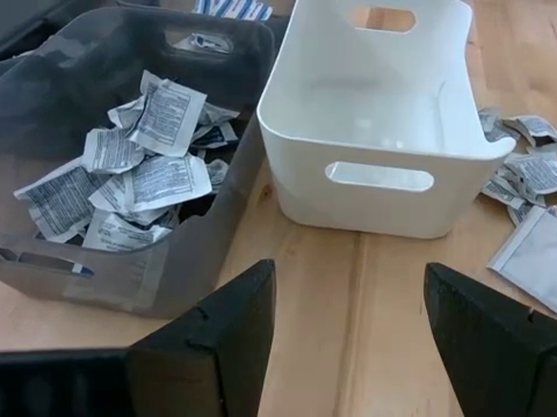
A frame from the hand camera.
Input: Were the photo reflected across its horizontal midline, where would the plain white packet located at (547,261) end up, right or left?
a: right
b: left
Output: a: right
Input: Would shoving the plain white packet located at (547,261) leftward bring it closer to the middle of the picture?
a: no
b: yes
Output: b: yes
